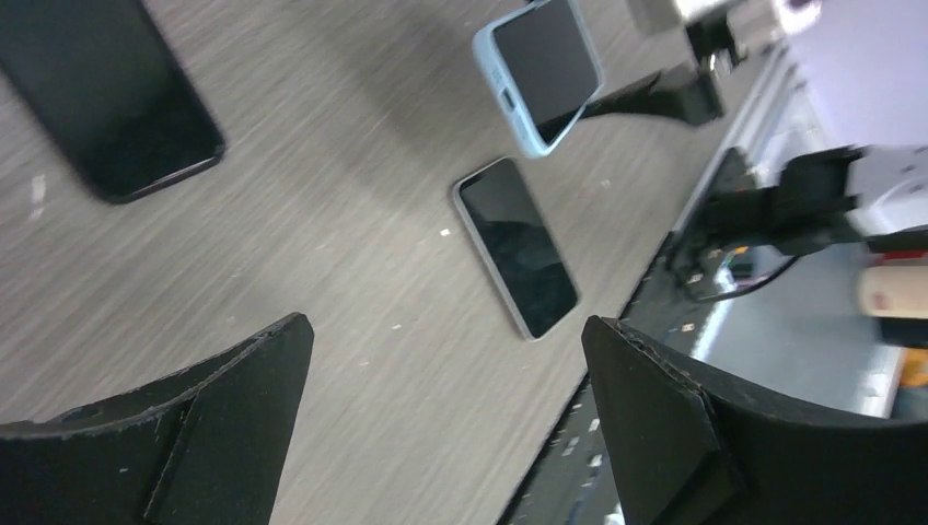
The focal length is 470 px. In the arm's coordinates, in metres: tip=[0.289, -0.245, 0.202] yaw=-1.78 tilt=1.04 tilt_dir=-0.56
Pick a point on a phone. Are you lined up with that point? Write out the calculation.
Phone: at (88, 62)
Spot straight below the gripper: (311, 310)
Error right in the image ≈ -0.122 m
Error up in the image ≈ 0.133 m
Image right, in the arm's axes = (cos(yaw), sin(yaw)) = (cos(-1.78), sin(-1.78)) = (-0.208, -0.978)
Image up, in the arm's axes = (-sin(yaw), cos(yaw)) = (0.978, -0.208)
Move = error right · image right + error up · image up = -0.122 · (-0.208, -0.978) + 0.133 · (0.978, -0.208) = (0.155, 0.092) m
Target = tip + move = (0.289, -0.245) + (0.155, 0.092) = (0.444, -0.153) m
Length of the move = √(0.155² + 0.092²) = 0.180 m
Lined up (within 0.02 m)? 0.180 ≥ 0.02, so no
